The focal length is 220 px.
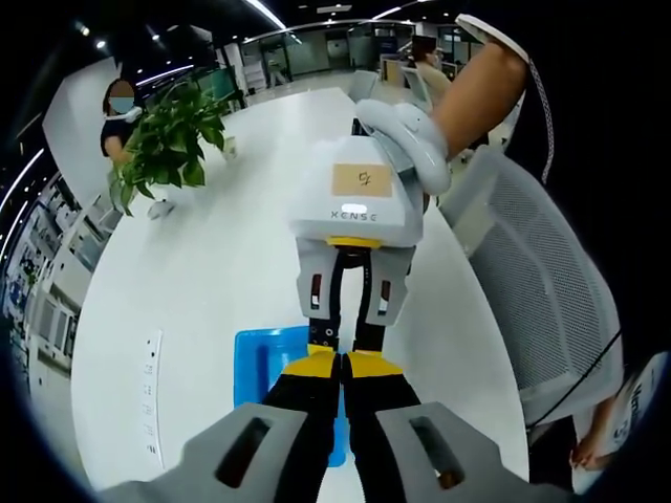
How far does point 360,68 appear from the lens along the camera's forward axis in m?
4.18

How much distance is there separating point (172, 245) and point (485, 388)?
69.0 cm

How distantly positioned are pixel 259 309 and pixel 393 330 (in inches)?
7.94

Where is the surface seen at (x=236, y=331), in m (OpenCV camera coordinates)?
(-0.158, 0.121, 0.299)

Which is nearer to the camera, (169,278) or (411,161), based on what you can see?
(411,161)

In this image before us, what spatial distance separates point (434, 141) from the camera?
86mm

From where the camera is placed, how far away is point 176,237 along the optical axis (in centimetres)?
46.1

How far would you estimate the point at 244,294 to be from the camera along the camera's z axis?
0.34 metres

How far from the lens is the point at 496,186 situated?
292 millimetres

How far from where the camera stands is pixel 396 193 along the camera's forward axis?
9.0 centimetres

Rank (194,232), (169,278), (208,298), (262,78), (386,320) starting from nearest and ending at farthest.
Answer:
(386,320), (208,298), (169,278), (194,232), (262,78)

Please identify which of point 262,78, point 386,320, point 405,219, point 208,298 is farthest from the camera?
point 262,78

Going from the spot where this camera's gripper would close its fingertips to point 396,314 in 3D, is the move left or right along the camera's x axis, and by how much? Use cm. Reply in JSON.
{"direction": "right", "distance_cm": 3.9}

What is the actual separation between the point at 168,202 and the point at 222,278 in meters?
0.42

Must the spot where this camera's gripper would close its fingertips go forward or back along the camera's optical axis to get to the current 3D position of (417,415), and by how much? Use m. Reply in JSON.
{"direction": "back", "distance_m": 0.065}

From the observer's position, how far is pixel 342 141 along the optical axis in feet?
0.33

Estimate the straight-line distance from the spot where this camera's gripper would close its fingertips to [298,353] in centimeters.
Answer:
18.1

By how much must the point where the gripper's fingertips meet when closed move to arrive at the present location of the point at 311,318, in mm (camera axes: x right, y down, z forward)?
(-24, -9, 46)

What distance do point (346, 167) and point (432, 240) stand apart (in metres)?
0.31

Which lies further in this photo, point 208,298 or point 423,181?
point 208,298

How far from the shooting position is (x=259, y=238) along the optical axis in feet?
1.35

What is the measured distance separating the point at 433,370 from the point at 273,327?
0.23 metres

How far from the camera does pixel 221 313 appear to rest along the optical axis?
12.60 inches

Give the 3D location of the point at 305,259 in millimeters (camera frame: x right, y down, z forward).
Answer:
(-24, 5, 161)

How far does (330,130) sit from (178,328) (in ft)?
2.43

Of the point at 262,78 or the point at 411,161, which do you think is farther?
the point at 262,78

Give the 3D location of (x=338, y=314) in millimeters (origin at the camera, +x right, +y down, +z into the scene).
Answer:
(-1, 48, 168)
